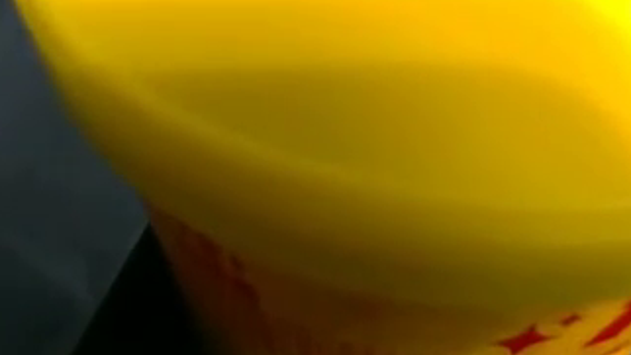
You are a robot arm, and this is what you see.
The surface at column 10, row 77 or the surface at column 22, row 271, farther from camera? Comparing the surface at column 22, row 271 and the surface at column 10, row 77, the more distant object is the surface at column 10, row 77.
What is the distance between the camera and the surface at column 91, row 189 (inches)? From where the picture was taken, the surface at column 91, row 189 is about 11in away.
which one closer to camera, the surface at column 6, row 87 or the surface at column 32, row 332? In the comparison between the surface at column 6, row 87 and the surface at column 32, row 332, the closer to the camera is the surface at column 32, row 332.
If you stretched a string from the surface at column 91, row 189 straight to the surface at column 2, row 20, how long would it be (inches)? distance from the surface at column 91, row 189 to the surface at column 2, row 20 is roughly 5in
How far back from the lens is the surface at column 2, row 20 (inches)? The scene depth at the surface at column 2, row 20 is 13in.
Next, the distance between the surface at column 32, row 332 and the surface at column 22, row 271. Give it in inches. In the real scene, the surface at column 32, row 332 and the surface at column 22, row 271 are separated by 1in, point to point.
